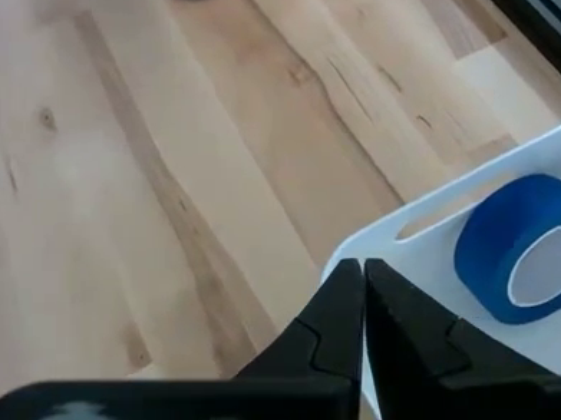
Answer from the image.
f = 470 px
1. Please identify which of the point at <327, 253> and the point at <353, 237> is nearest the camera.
the point at <353, 237>
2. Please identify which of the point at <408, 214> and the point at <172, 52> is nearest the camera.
the point at <408, 214>
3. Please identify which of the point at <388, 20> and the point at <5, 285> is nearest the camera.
the point at <5, 285>
